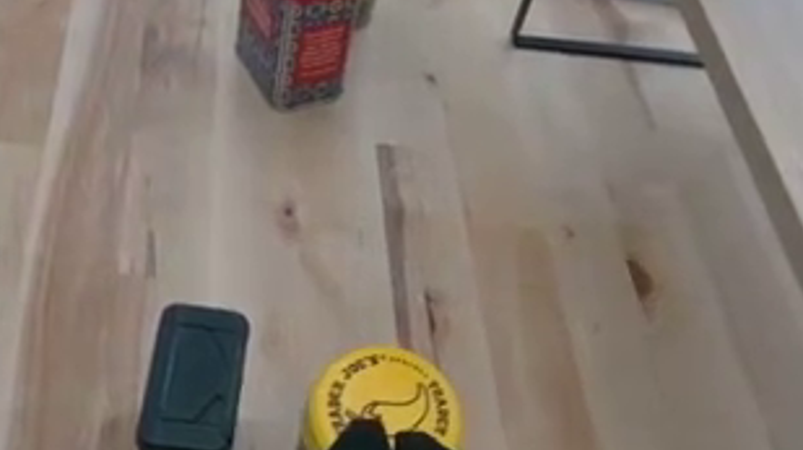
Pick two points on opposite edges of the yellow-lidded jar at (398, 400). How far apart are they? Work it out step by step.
Real size ≈ 4.8 cm
Opposite edges: (304, 416), (455, 392)
Size in pixels = √((455 - 304)² + (416 - 392)²) = 153 px
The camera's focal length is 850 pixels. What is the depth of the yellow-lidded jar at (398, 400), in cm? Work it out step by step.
Distance from the camera = focal length · real size / size in pixels = 850 · 4.8 / 153 = 26.7 cm
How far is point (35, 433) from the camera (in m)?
0.352
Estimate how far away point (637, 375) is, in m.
0.411
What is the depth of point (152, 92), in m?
0.475
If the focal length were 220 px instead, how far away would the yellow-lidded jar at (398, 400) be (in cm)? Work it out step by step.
Distance from the camera = focal length · real size / size in pixels = 220 · 4.8 / 153 = 6.9 cm
